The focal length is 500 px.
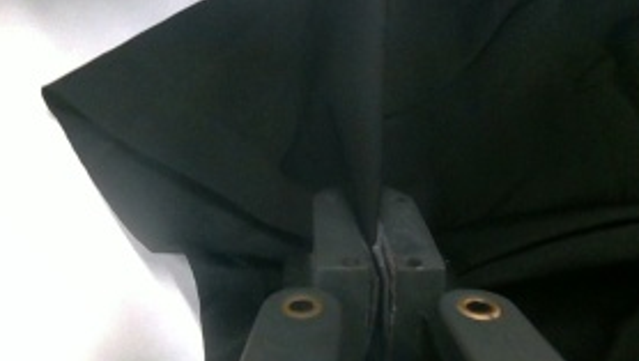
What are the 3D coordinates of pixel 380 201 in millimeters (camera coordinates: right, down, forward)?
(12, 4, 95)

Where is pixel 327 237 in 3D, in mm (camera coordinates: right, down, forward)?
(1, 10, 83)

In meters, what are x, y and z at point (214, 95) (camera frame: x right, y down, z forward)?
(-0.029, -0.023, 0.138)

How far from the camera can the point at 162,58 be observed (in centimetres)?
13.6

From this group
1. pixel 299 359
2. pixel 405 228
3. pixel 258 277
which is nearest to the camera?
pixel 299 359

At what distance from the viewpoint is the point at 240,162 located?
0.130 metres

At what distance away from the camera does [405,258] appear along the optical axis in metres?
0.077

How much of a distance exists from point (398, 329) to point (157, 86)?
0.092 metres

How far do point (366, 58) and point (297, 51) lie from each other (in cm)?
3.4

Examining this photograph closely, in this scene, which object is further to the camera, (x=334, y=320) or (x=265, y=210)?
(x=265, y=210)

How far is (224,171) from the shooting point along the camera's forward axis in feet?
0.412

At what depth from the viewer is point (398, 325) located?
7.5 centimetres

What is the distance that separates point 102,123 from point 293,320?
0.082 metres

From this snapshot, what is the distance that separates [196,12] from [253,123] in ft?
0.121

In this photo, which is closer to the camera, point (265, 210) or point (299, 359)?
point (299, 359)

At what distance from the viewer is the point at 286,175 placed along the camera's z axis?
13.6cm

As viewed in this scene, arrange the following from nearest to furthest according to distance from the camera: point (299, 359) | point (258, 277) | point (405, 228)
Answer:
point (299, 359)
point (405, 228)
point (258, 277)

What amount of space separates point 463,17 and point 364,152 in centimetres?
8.5

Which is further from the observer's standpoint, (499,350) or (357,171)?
(357,171)

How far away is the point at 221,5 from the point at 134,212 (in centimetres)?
6.6

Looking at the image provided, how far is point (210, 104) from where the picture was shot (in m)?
0.136

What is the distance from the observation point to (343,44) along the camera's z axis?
0.130 metres

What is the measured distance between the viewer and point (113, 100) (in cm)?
12.5
